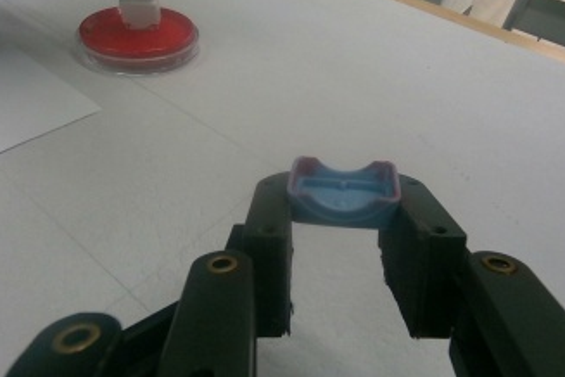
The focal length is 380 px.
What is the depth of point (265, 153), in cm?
20.8
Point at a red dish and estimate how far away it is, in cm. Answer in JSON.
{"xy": [139, 37], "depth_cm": 25.3}
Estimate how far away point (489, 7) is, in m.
2.243
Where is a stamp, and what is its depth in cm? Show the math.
Position in the image: (139, 0)
Endpoints: (80, 25), (194, 25)
Span in the image = 194 − 80 = 114 px
Physical span ≈ 7.4 cm
Depth = focal length × physical span / span in the image = 380 × 7.4 / 114 = 24.7 cm
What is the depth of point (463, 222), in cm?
19.1
